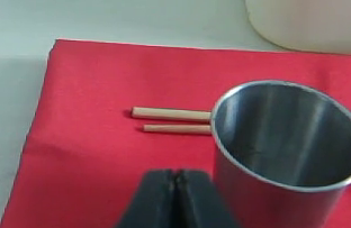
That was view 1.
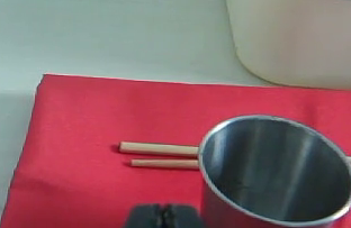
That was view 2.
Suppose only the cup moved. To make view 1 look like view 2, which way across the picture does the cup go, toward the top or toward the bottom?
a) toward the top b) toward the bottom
b
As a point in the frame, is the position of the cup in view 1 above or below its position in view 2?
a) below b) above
b
